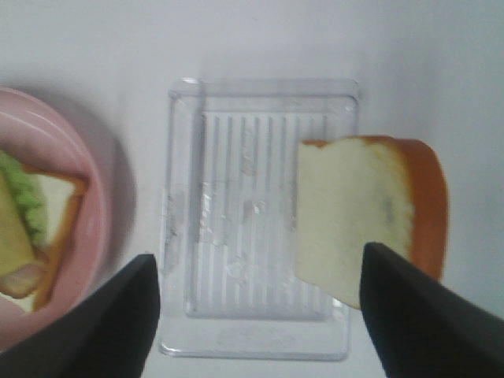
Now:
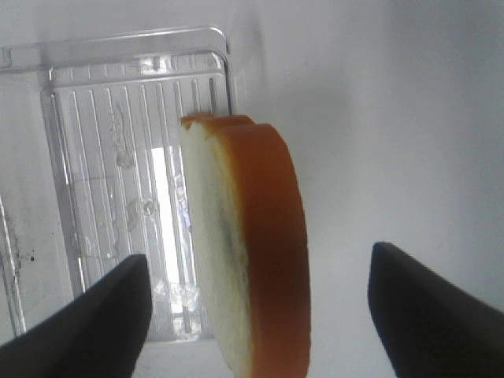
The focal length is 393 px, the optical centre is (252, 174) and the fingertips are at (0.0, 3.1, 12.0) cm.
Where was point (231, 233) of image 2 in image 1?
[392, 202]
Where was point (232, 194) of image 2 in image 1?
[401, 176]
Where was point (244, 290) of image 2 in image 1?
[405, 234]
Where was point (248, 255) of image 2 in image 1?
[414, 211]
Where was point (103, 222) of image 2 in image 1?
[221, 215]
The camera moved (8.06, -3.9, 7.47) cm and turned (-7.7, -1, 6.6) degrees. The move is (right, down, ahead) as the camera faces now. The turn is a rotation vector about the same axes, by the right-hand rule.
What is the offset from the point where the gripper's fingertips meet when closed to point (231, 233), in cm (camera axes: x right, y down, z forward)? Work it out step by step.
In image 1: (392, 202)
Lens distortion: small
Corrected for the turn = (392, 202) rotated by (7.7, 1, -6.6) degrees = (399, 132)
Shift in x = 399 - 231 = 168 px
Pixels from centre = 399 - 252 = 147 px
Depth = (focal length × move right - pixels from centre × move ahead) / shift = (393 × 8.06 - 147 × 7.47) / 168 = (3167.58 - 1098.09) / 168 = 2069.49 / 168 = 12.3 cm
Right of the camera = (x - centre x) × depth / focal length = (231 - 252) × 12.3 / 393 = -0.7 cm
Down from the camera = (y - centre y) × depth / focal length = (233 - 174) × 12.3 / 393 = 1.8 cm
Offset = (right, down, depth) - fingertips = (-0.7, 1.8, 12.3) - (0.0, 3.1, 12.0) = (-0.7, -1.3, 0.3) cm
Would the fingertips close on that exact spot? maybe
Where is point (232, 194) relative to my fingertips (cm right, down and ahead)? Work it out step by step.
In image 1: (401, 176)
Lens distortion: small
Corrected for the turn = (401, 176) rotated by (7.7, 1, -6.6) degrees = (407, 105)
Shift in x = 407 - 232 = 175 px
Pixels from centre = 407 - 252 = 155 px
Depth = (focal length × move right - pixels from centre × move ahead) / shift = (393 × 8.06 - 155 × 7.47) / 175 = (3167.58 - 1157.85) / 175 = 2009.73 / 175 = 11.5 cm
Right of the camera = (x - centre x) × depth / focal length = (232 - 252) × 11.5 / 393 = -0.6 cm
Down from the camera = (y - centre y) × depth / focal length = (194 - 174) × 11.5 / 393 = 0.6 cm
Offset = (right, down, depth) - fingertips = (-0.6, 0.6, 11.5) - (0.0, 3.1, 12.0) = (-0.6, -2.5, -0.5) cm
Would the fingertips close on that exact spot? no
